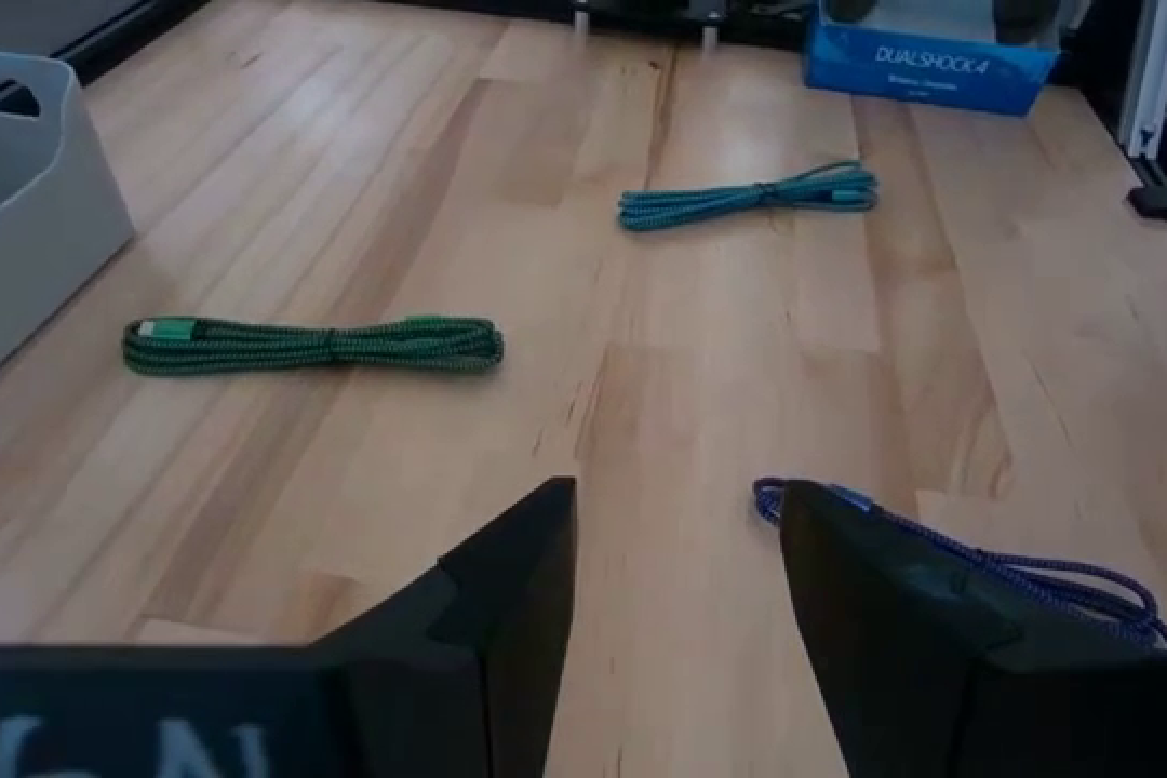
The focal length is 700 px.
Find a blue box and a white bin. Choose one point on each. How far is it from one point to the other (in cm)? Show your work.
Blue box: at (863, 61), depth: about 53.4 cm
White bin: at (31, 227), depth: about 30.8 cm
Difference in the image plane: about 48.3 cm
Depth difference = 53.4 - 30.8 = 22.6 cm
Straight-line distance = sqrt(difference in the image plane^2 + depth difference^2) = sqrt(48.3^2 + 22.6^2) = 53.3 cm
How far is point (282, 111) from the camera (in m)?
0.474
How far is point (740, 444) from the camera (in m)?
0.308
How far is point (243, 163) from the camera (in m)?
0.429
